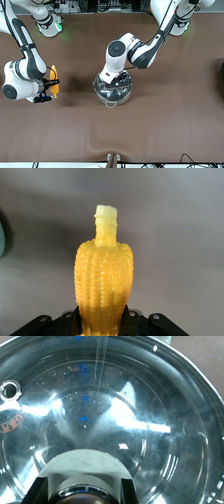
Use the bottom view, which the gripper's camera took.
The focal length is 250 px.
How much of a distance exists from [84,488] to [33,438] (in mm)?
93

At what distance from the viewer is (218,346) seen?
1.068 ft

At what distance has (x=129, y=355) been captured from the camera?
7.58 inches

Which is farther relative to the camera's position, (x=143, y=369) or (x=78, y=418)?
(x=78, y=418)

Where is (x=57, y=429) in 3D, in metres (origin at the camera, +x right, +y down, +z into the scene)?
(-0.048, 0.008, 0.220)

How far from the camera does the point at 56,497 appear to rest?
14.2cm

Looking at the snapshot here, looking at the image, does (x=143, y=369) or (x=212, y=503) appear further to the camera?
(x=212, y=503)

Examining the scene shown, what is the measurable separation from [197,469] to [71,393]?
12.4 cm

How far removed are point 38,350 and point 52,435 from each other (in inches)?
2.94

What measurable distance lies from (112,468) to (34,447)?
8.6 centimetres

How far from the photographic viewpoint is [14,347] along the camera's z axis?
0.180m

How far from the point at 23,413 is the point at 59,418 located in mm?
30

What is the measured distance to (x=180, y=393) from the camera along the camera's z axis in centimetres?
20.2

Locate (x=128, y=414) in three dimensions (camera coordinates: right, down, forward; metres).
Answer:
(0.014, -0.005, 0.217)

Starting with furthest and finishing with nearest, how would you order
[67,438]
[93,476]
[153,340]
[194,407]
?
[67,438] > [194,407] > [153,340] > [93,476]

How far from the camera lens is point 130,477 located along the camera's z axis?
0.557 feet

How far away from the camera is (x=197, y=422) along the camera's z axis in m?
0.208

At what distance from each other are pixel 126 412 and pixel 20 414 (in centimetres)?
8.8

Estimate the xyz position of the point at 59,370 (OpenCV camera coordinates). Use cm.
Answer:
(-4.2, -4.0, 20.1)

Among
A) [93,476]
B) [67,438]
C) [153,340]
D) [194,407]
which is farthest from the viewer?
[67,438]

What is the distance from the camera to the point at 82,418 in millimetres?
222

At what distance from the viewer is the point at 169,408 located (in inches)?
8.33
